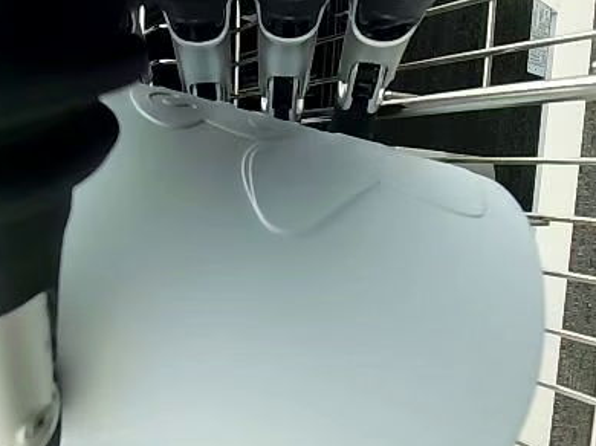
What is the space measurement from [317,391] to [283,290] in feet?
0.08

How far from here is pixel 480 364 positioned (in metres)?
0.12

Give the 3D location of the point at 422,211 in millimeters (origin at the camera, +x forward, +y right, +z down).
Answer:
(117, 29, -3)

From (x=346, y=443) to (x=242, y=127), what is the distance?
0.07 metres

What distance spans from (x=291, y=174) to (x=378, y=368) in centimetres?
4.6

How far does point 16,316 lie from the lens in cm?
6.4

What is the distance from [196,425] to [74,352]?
30 mm

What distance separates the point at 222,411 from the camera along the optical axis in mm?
102

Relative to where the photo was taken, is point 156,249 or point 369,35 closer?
point 156,249

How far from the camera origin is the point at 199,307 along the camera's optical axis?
0.10 metres

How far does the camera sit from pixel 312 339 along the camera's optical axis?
10.2 cm

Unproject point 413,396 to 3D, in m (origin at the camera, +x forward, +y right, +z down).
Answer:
(0.112, 0.025, 0.038)

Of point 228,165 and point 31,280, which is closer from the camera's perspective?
point 31,280

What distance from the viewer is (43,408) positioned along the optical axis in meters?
0.08

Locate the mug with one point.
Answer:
(304, 306)

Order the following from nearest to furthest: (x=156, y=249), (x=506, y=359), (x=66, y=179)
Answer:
(x=66, y=179) < (x=156, y=249) < (x=506, y=359)

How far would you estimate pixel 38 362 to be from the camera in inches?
2.87

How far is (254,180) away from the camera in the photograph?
0.342 feet
